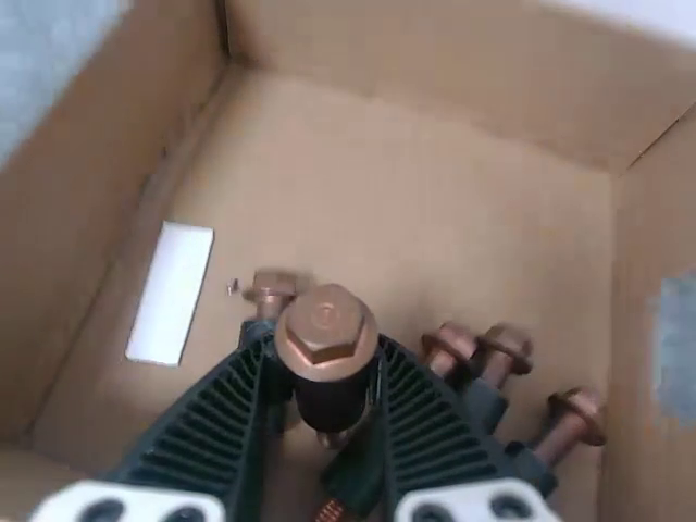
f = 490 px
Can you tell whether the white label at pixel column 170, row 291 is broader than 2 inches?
no
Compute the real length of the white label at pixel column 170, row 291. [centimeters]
5.2 centimeters
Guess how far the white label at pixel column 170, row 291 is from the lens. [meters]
0.177 meters
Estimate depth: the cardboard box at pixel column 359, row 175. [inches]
8.3 inches
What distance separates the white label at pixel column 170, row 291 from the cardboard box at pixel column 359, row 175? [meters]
0.089 meters
